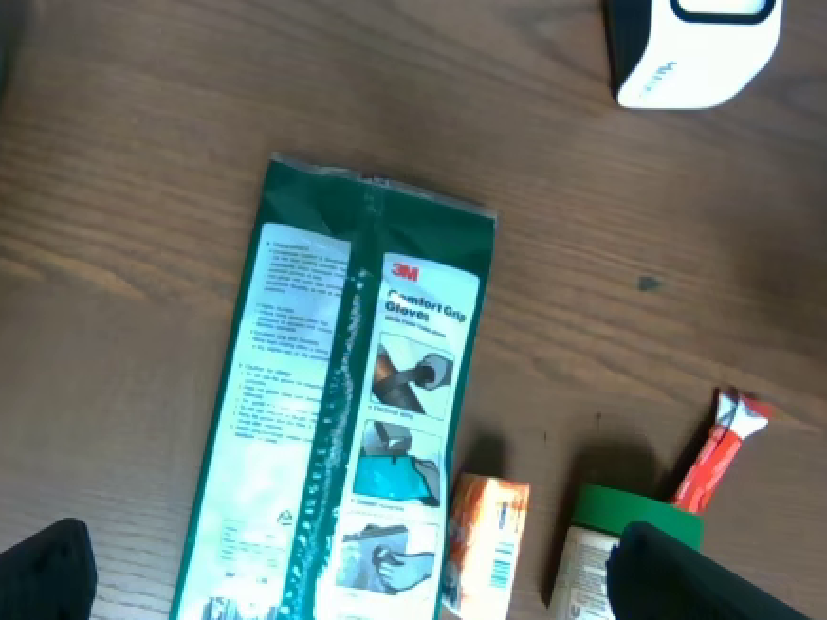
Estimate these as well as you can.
| the small orange box at <490, 548> lateral position vs fingertips (cm; use signs: + is left) | -7.4 |
| the green glove package at <344, 423> vs the red sachet at <721, 452> nearest fingers | green glove package |
| fingertip approach offset of the small orange box at <490, 548> (cm) | 16.7 |
